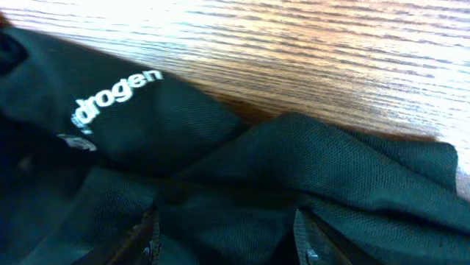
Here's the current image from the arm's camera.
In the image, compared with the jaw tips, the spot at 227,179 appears higher.
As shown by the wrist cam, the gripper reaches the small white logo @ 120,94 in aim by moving up.
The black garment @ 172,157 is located 1.6 inches from the end effector's fingertips.
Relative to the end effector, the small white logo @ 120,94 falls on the left.
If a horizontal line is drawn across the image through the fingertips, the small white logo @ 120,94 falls above it.
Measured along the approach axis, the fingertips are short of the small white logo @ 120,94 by 1.5 inches.
